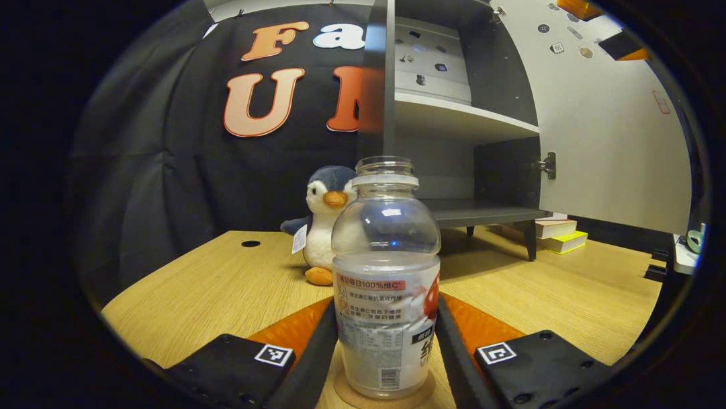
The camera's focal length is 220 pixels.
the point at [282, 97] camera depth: 74.6 cm.
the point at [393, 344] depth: 9.3 cm.
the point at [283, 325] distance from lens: 9.5 cm.
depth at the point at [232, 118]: 70.6 cm.
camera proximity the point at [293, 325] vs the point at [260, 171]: The point at [293, 325].
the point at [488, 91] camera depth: 47.3 cm.
